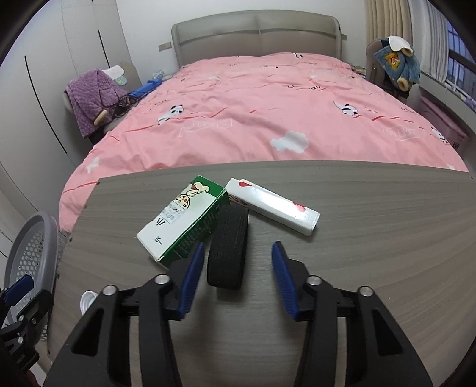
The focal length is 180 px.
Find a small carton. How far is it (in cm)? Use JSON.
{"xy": [189, 218], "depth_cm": 13.7}
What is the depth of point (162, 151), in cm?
40.7
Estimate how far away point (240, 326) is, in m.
0.11
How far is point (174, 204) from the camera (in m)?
0.15
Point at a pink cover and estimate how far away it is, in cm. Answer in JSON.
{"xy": [276, 106], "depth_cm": 44.2}
